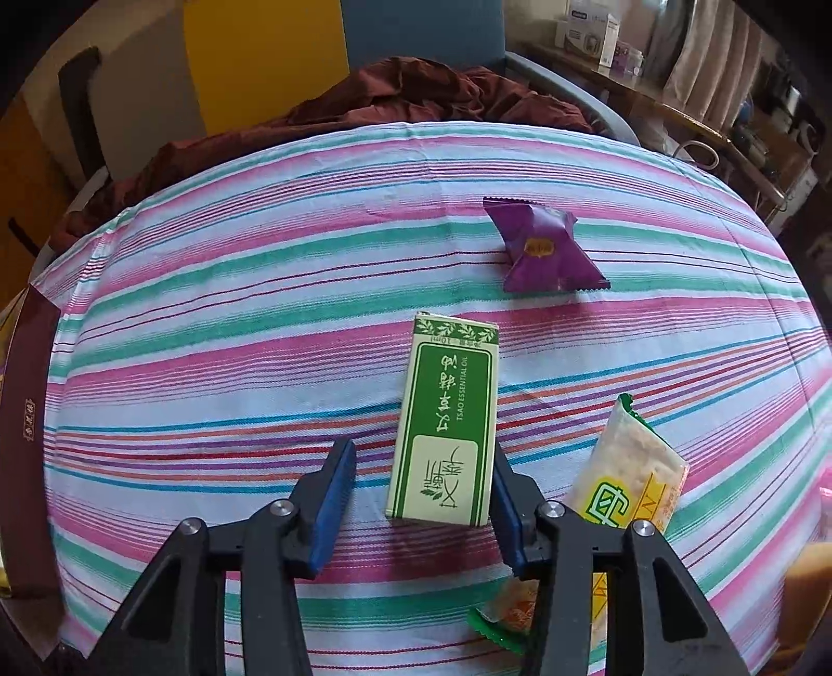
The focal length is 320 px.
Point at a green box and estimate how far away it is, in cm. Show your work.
Location: (445, 424)
Endpoints: (401, 414), (496, 424)
Size in the image = sqrt((496 - 401)**2 + (424 - 414)**2) = 96 px
Physical size ~ 2.9 cm
Depth = focal length * physical size / size in the image = 320 * 2.9 / 96 = 9.7 cm
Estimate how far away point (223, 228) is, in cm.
18.0
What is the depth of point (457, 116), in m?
0.341
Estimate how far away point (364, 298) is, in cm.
15.1
